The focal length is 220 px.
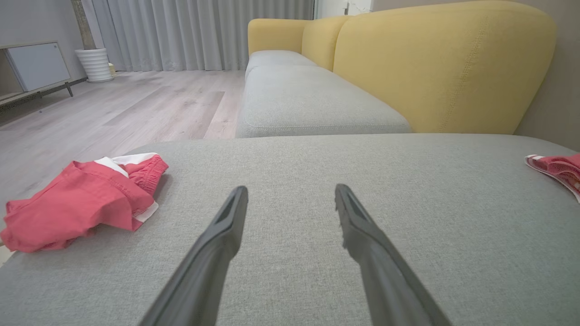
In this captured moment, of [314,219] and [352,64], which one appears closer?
[314,219]

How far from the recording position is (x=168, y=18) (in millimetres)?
3071

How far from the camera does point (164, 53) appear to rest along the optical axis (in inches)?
129.95

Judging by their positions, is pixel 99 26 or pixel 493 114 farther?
pixel 99 26

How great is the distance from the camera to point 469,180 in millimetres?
336

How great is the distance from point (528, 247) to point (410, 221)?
13.2 centimetres

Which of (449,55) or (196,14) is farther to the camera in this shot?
(196,14)

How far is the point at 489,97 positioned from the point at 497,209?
0.51 meters

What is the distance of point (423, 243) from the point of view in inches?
9.51

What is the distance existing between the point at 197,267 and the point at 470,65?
31.05 inches

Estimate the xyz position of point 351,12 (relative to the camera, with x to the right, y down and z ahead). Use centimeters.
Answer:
(55.4, -144.7, 195.7)

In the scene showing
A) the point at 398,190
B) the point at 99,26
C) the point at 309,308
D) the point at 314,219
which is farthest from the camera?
the point at 99,26

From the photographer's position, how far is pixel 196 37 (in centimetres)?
323.8

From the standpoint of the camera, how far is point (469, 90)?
60.0 centimetres

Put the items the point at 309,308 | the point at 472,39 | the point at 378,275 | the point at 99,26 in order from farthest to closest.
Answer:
the point at 99,26, the point at 472,39, the point at 309,308, the point at 378,275

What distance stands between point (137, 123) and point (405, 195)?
1.78 meters

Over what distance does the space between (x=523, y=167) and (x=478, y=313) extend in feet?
1.13

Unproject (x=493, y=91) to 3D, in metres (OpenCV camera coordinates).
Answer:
(0.575, -0.229, 0.599)

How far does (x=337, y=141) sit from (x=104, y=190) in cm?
39.1

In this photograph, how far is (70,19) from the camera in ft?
7.80

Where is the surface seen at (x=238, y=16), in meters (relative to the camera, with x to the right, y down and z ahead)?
(-0.763, -2.295, 3.181)

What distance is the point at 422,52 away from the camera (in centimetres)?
71.5

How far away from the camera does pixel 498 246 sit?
0.24 metres
